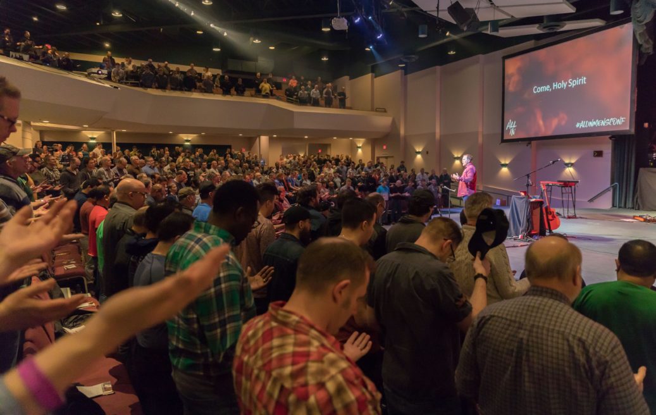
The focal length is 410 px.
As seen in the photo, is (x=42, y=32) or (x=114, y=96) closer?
(x=114, y=96)

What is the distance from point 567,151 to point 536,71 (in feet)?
9.64

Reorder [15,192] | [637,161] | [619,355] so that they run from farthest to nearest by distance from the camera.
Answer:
[637,161] → [15,192] → [619,355]

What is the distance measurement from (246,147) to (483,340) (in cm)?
2252

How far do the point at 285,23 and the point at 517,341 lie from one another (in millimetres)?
19882

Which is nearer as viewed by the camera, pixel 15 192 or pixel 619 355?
pixel 619 355

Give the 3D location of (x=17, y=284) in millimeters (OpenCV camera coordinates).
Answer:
(-1267, 314, 1676)

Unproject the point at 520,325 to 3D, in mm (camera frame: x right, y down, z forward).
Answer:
(675, 413, 1437)

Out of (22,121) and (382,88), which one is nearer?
(22,121)

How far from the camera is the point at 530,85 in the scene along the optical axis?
1360cm

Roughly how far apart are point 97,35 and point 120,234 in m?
18.7

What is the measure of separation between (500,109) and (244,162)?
1038 centimetres

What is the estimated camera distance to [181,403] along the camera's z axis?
2.31 metres

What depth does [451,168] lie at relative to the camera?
61.2 ft

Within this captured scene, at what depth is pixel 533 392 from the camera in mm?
1387

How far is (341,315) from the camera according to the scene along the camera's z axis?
1.13 meters

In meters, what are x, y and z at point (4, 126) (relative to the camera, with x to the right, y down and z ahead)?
(-1.46, -0.37, 1.86)

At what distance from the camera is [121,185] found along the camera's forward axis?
365cm

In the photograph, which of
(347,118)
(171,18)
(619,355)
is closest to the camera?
(619,355)

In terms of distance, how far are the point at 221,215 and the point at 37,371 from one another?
46.2 inches

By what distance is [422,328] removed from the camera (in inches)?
73.4

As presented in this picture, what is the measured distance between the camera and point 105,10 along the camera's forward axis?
14.7m

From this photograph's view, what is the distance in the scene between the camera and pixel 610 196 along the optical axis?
42.6ft
